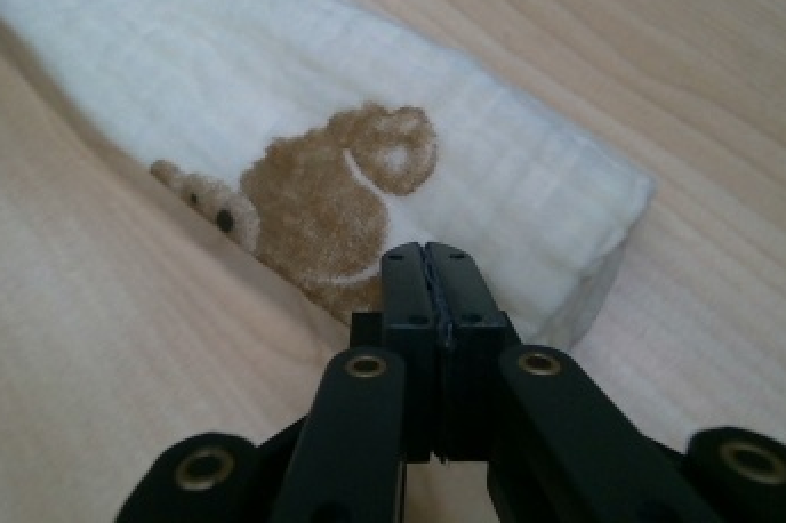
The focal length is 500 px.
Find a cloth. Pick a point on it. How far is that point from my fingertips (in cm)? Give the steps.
Where the fingertips would meet: pixel (420, 277), depth: about 11.2 cm
Cloth: pixel (330, 131), depth: about 12.2 cm
Forward = object depth - fingertip depth = 12.2 - 11.2 = 1.0 cm
Right of the fingertips: about -2.1 cm
Down from the fingertips: about -3.5 cm
Distance = sqrt(forward^2 + right^2 + down^2) = sqrt(1.0^2 + (-2.1)^2 + (-3.5)^2) = 4.2 cm
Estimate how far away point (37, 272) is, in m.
0.124
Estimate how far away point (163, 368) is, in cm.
11.4
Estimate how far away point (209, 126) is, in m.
0.126
